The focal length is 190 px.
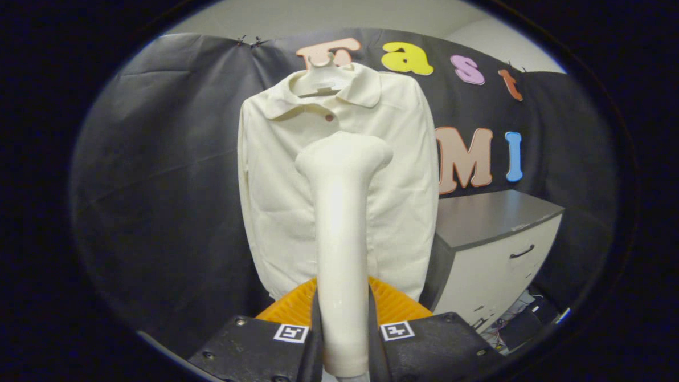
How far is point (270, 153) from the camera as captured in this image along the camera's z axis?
33.5 cm

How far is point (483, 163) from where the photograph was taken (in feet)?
2.102

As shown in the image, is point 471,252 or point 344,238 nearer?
point 344,238

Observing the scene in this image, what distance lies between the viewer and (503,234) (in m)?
0.277

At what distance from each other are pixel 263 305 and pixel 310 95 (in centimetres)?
70.3

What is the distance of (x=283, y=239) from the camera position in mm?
347

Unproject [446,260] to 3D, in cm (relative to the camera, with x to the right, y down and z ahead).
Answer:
(21.5, 15.8, 30.5)

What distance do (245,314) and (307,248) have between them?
1.331ft

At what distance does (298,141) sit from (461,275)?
1.497 ft

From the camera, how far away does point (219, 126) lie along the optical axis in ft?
1.506

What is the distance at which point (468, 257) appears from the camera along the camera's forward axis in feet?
0.947

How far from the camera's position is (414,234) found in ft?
1.043

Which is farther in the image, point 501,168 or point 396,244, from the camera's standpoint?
point 501,168

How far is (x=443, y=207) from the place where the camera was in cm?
48.9

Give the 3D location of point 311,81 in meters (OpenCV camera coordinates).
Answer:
(-0.060, -0.266, 0.327)

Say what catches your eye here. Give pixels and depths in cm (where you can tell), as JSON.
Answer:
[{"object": "hanger", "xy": [319, 81]}, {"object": "cream garment steamer", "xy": [342, 229], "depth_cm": 10.6}, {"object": "cream collared shirt", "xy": [274, 178], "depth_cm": 33.7}, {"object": "grey-topped white cabinet", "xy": [491, 247], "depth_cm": 28.3}]

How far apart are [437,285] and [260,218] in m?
0.422

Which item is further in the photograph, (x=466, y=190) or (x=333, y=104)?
(x=466, y=190)
